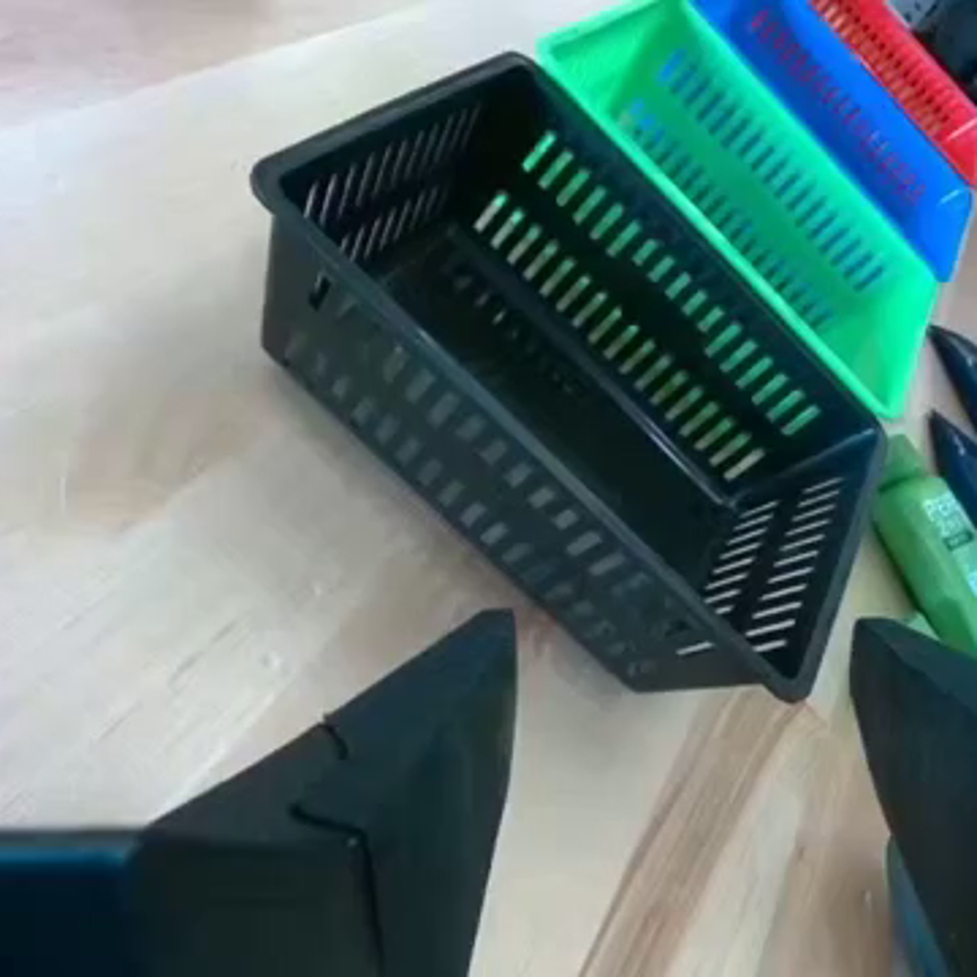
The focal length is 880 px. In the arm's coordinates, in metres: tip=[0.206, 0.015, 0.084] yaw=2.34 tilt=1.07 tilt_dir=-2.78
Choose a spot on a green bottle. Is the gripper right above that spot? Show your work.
Green bottle: pixel (945, 565)
Going straight down, the gripper lands at: (356, 823)
Error right in the image ≈ 0.190 m
Error up in the image ≈ 0.108 m
Image right, in the arm's axes = (cos(yaw), sin(yaw)) = (cos(2.34), sin(2.34)) = (-0.696, 0.718)
Image up, in the arm's axes = (-sin(yaw), cos(yaw)) = (-0.718, -0.696)
Move = error right · image right + error up · image up = 0.190 · (-0.696, 0.718) + 0.108 · (-0.718, -0.696) = (-0.210, 0.061) m
New position = tip + move = (0.206, 0.015) + (-0.210, 0.061) = (-0.004, 0.076) m
Length of the move = √((-0.210)² + 0.061²) = 0.219 m
Lined up (within 0.02 m)? 0.219 ≥ 0.02, so no
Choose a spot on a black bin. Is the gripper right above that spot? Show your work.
Black bin: pixel (511, 321)
Going straight down, the gripper lands at: (356, 823)
Error right in the image ≈ 0.025 m
Error up in the image ≈ 0.157 m
Image right, in the arm's axes = (cos(yaw), sin(yaw)) = (cos(2.34), sin(2.34)) = (-0.696, 0.718)
Image up, in the arm's axes = (-sin(yaw), cos(yaw)) = (-0.718, -0.696)
Move = error right · image right + error up · image up = 0.025 · (-0.696, 0.718) + 0.157 · (-0.718, -0.696) = (-0.130, -0.091) m
New position = tip + move = (0.206, 0.015) + (-0.130, -0.091) = (0.076, -0.076) m
Length of the move = √((-0.130)² + (-0.091)²) = 0.159 m
Lined up (within 0.02 m)? 0.159 ≥ 0.02, so no
